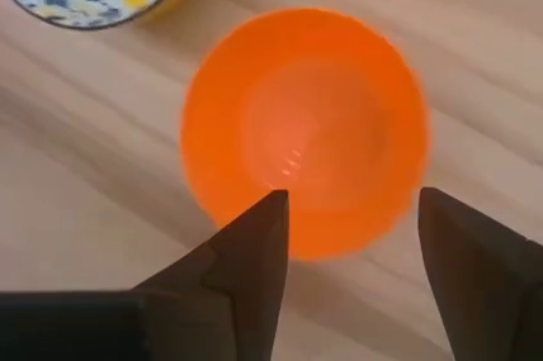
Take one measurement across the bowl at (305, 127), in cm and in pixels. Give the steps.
Physical span: about 11.8 cm
Opposite edges: (190, 83), (421, 178)
Span in pixels = sqrt((421 - 190)^2 + (178 - 83)^2) = 250 px
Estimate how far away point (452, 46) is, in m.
0.227
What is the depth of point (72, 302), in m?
0.034
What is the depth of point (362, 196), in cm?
23.3
